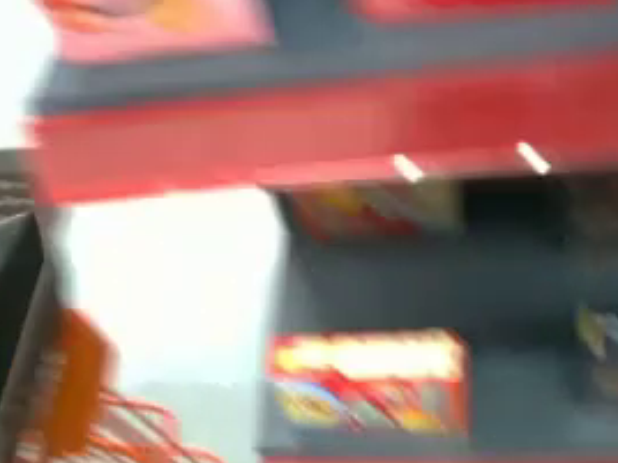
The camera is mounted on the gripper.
Q: Give the depth of pixel [303, 173] relative to the camera. In cm, please.
A: about 30.5 centimeters
Q: In this picture, how far from the camera is pixel [609, 143], in cm?
A: about 28.5 centimeters
Q: I want to know how far pixel [499, 196] is from pixel [466, 252]. In cm, please.
A: about 7.0 centimeters
Q: Looking at this photo, is pixel [185, 171] or pixel [466, 252] farther from where the picture was taken?
A: pixel [466, 252]
Q: Which is the closer of the two, pixel [70, 127] or pixel [499, 196]?
A: pixel [70, 127]
